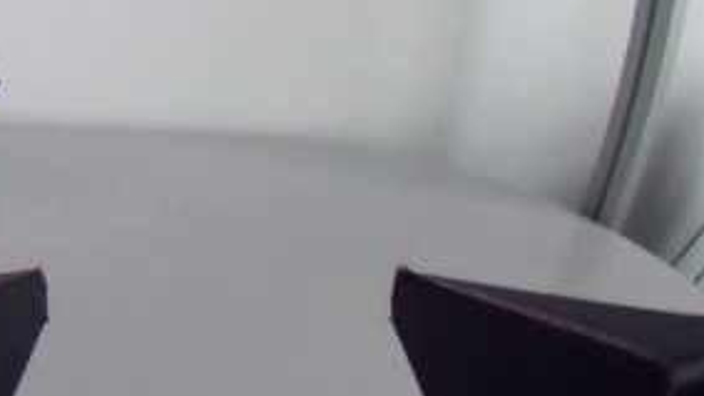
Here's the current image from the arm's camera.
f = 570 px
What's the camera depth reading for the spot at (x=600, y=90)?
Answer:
929 millimeters
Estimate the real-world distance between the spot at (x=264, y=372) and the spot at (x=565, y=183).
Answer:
774 millimeters
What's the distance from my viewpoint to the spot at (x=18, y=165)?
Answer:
593 millimeters
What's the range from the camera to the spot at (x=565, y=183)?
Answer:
1003 millimeters
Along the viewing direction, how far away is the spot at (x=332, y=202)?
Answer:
649 millimeters
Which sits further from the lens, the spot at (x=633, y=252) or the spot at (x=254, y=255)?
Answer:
The spot at (x=633, y=252)
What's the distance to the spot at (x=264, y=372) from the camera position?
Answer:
397 millimeters
